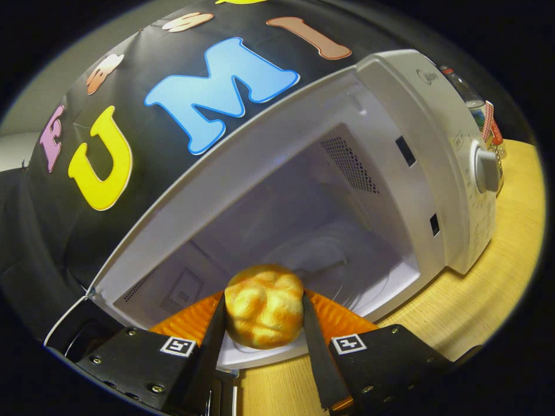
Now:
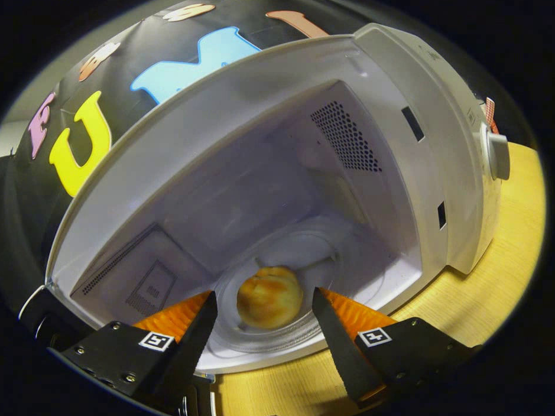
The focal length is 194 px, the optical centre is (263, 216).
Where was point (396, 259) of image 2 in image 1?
[399, 262]
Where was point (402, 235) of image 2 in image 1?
[400, 242]
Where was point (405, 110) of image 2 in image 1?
[399, 139]
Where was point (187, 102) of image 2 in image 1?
[223, 153]
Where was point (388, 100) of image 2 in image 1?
[383, 133]
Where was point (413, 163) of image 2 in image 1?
[405, 186]
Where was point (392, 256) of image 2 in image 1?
[395, 259]
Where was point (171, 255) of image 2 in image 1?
[198, 262]
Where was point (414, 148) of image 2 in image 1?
[406, 172]
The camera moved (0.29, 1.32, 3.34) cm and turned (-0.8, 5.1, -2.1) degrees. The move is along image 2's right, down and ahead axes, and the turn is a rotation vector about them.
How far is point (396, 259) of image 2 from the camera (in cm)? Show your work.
Match in image 1: (399, 262)
Lens distortion: too large to triangulate
Depth ~ 15.2 cm
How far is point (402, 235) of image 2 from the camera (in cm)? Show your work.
Match in image 1: (400, 242)
Lens distortion: too large to triangulate
Depth ~ 12.9 cm
